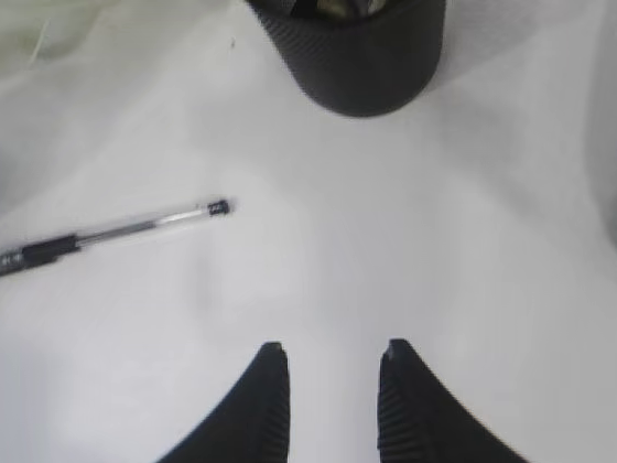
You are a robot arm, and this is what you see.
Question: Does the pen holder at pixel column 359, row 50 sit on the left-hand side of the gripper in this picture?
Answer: Nope.

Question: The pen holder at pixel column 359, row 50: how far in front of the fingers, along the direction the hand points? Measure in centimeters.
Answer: 9.8 cm.

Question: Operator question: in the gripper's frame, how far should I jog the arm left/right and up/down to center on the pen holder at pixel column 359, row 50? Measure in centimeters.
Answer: 1.3 cm to the right, 5.7 cm up.

